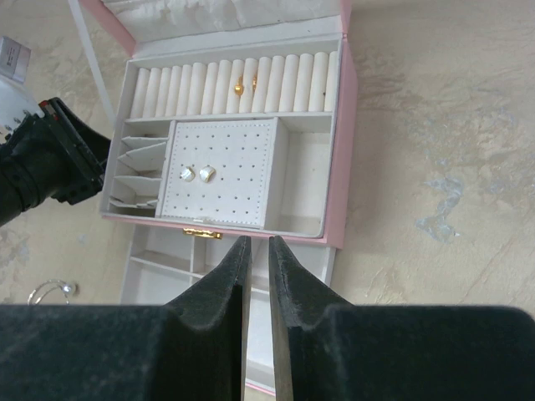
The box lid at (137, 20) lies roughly 30.0 cm from the fingertips.
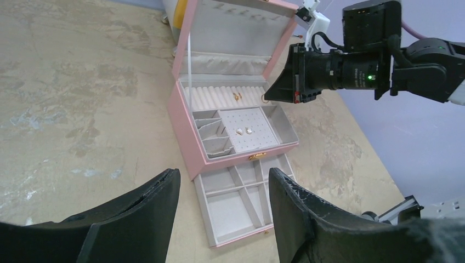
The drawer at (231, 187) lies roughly 31.9 cm from the fingertips.
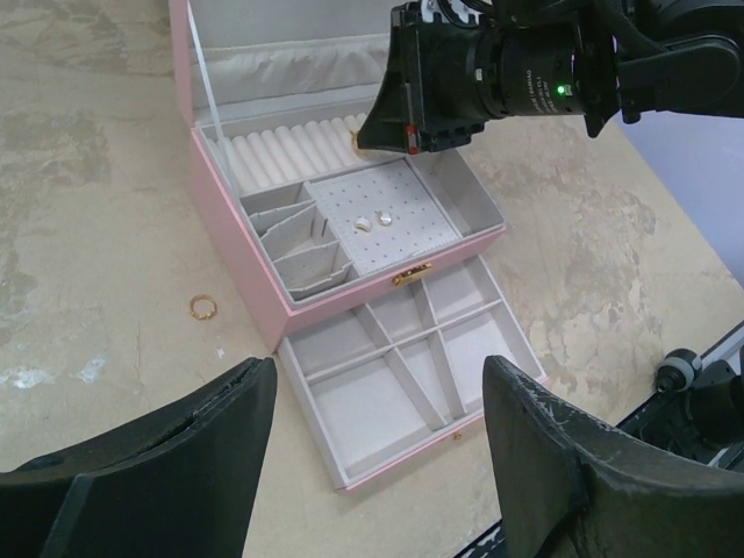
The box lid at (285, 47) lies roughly 34.1 cm from the fingertips.
